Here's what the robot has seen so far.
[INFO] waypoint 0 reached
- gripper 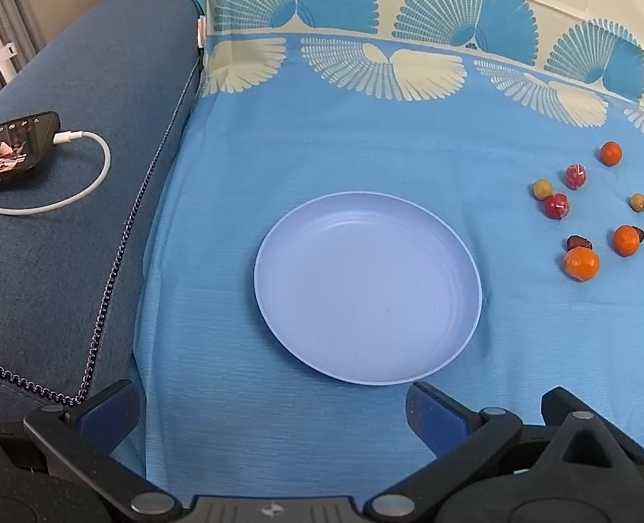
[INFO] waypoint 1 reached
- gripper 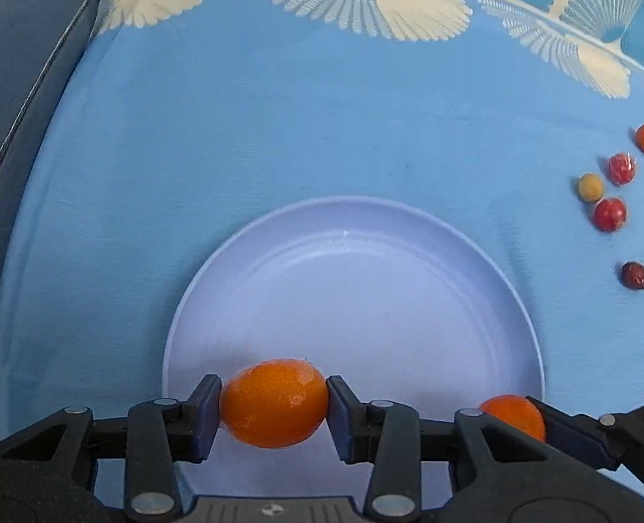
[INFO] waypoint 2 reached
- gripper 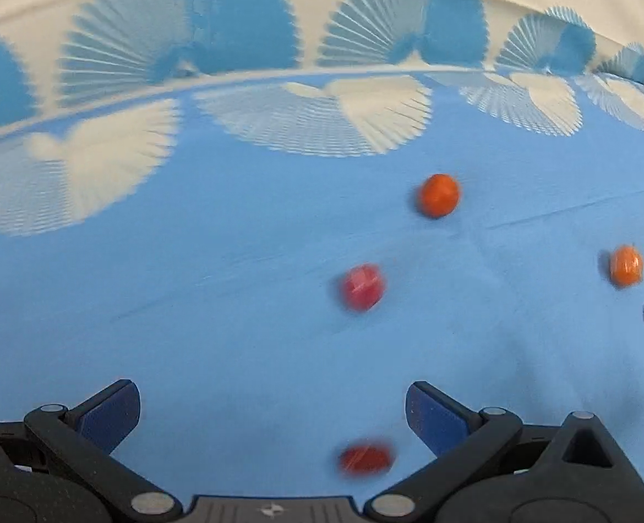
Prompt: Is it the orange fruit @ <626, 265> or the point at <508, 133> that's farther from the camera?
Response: The point at <508, 133>.

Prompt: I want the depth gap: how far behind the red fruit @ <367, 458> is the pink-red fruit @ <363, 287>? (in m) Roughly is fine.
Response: 0.06m.

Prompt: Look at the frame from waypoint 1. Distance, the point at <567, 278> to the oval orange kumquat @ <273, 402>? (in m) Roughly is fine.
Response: 0.24m.

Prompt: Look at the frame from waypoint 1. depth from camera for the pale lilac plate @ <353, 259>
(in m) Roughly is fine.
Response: 0.23m.

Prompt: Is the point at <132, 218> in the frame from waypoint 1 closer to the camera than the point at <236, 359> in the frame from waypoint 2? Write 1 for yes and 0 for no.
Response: 1

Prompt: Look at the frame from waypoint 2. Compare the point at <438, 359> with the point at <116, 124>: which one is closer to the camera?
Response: The point at <438, 359>.

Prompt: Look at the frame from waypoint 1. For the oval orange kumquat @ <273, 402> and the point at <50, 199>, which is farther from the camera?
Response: The point at <50, 199>.

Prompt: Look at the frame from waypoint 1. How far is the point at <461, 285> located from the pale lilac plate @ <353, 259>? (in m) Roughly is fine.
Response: 0.07m.

